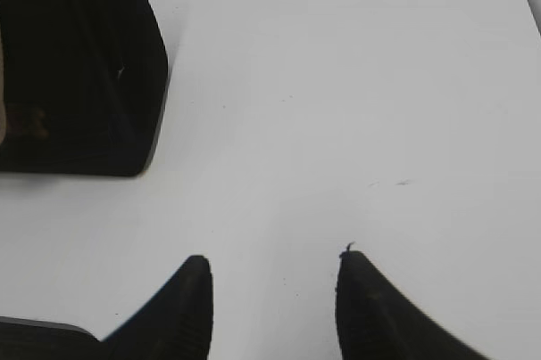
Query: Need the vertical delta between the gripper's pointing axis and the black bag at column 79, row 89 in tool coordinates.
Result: up: 0.4 inches
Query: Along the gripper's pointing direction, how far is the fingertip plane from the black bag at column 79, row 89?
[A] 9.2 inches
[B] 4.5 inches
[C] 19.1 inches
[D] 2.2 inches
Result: A
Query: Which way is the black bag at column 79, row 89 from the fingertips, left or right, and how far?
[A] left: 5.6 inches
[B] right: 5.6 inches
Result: A
